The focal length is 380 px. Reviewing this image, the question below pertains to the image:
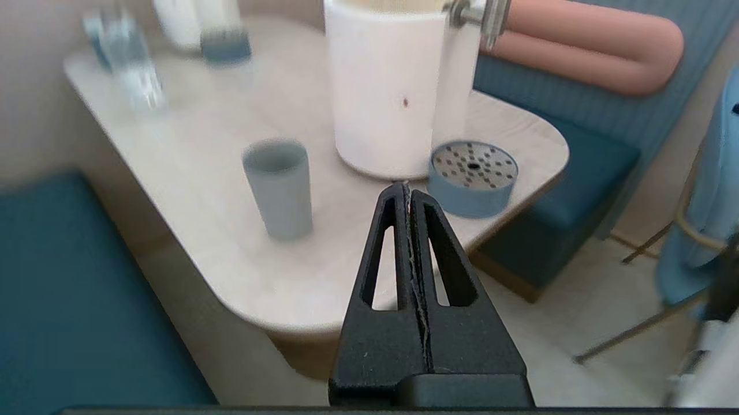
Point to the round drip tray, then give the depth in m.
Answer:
(474,177), 0.529 m

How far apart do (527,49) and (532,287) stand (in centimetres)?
81.8

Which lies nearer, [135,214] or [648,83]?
[648,83]

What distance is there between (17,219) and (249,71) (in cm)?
75.1

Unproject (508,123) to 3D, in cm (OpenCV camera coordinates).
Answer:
(27.1, -17.4, 74.6)

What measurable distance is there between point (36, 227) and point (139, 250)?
50.7 cm

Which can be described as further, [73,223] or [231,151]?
[73,223]

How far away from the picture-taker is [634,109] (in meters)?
1.206

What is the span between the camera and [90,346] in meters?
0.726

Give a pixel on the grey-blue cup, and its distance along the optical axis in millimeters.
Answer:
[278,187], 435 millimeters

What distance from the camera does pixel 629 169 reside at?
3.975 feet

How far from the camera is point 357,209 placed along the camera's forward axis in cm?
55.5

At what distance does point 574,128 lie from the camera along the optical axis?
1.325 metres

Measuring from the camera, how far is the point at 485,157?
561 millimetres

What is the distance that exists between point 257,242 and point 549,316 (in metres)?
1.121

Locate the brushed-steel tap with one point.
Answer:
[483,15]

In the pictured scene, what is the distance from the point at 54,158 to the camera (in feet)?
3.799

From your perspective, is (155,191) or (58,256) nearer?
(155,191)

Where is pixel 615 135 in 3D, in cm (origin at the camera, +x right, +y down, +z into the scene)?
(83.2, -25.8, 128.3)

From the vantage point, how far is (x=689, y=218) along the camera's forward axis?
0.838 m
